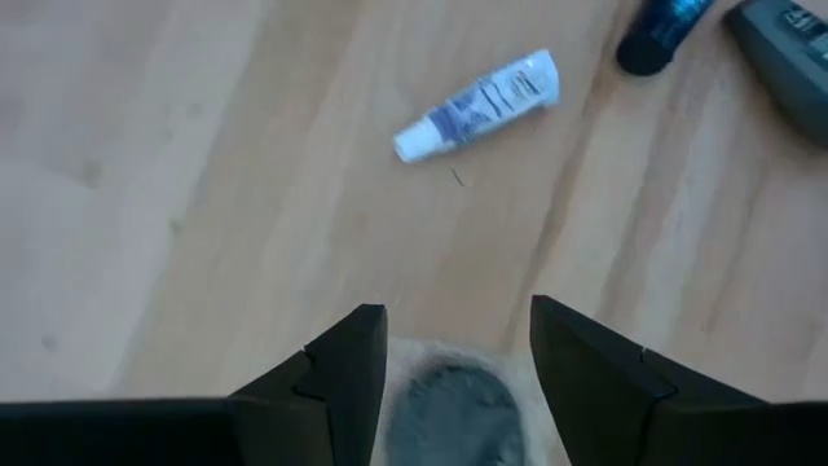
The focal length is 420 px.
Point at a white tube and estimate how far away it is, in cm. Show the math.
Position in the image: (519, 89)
Endpoints: (396, 144), (557, 72)
Apparent size = √((557 − 396)² + (144 − 72)²) = 176 px
True size ≈ 9.7 cm
Distance = focal length × true size ÷ apparent size = 420 × 9.7 ÷ 176 = 23.1 cm
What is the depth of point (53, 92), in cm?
21.6
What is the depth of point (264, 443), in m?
0.041
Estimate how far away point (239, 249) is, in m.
0.222
